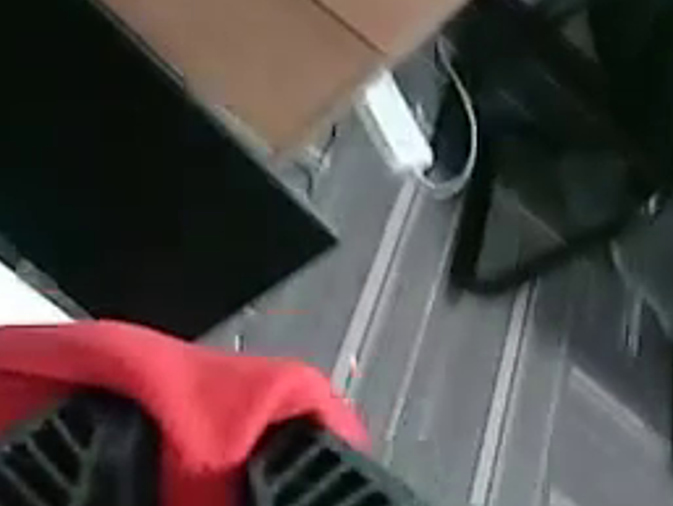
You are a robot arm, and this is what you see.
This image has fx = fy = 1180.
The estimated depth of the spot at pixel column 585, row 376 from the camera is 1.75 metres.
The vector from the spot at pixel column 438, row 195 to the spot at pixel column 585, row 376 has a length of 0.34 metres.
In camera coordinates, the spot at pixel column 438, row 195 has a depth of 1.77 metres.
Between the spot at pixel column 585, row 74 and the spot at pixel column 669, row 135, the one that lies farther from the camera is the spot at pixel column 585, row 74.
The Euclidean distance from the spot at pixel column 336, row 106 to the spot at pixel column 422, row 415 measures 0.49 metres.
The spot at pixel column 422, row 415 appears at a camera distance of 1.50 metres.
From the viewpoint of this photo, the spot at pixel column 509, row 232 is 1.81 metres away.
